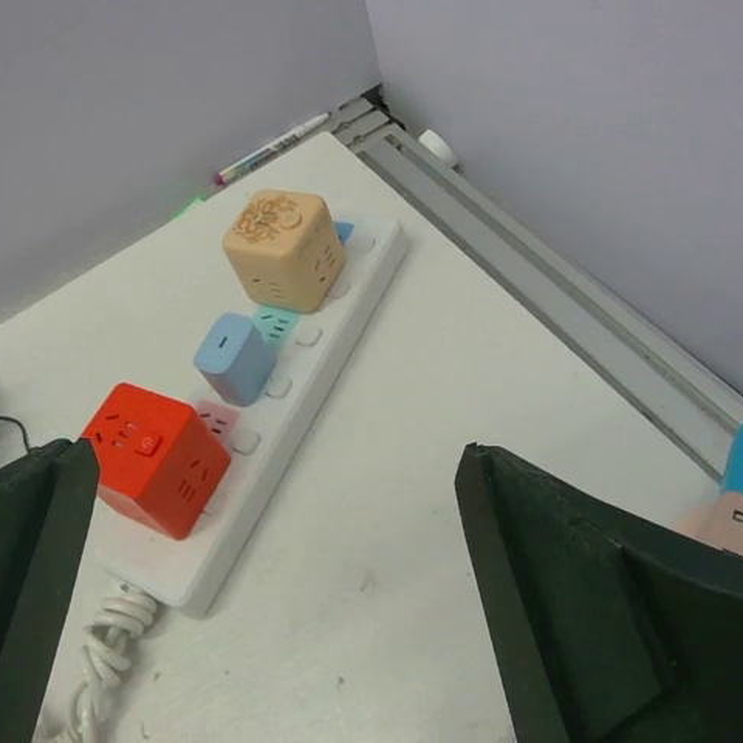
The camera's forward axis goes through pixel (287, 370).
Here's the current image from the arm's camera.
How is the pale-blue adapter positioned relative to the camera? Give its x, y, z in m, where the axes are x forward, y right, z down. (0.403, -0.033, -0.008)
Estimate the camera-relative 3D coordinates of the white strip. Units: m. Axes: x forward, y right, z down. (0.417, -0.005, 0.031)
